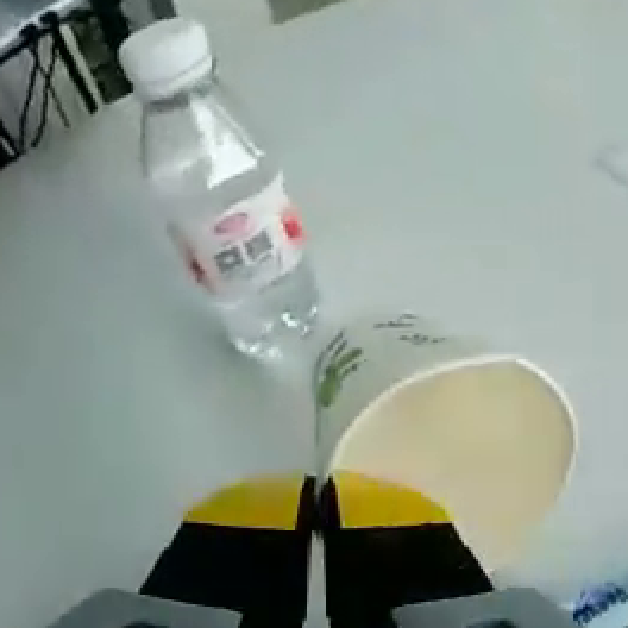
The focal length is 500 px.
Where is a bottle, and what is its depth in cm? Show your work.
Pixel: (231, 220)
Endpoints: (161, 212), (268, 159)
Size in pixels = √((268 − 161)² + (212 − 159)²) = 119 px
True size ≈ 4.7 cm
Distance = focal length × true size / size in pixels = 500 × 4.7 / 119 = 19.7 cm
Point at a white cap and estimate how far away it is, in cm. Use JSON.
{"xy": [170, 55], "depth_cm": 15.5}
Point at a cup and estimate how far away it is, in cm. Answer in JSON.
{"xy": [448, 417], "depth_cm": 10.6}
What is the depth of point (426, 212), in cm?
32.6
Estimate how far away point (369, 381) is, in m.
0.12
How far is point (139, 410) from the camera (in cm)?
26.0
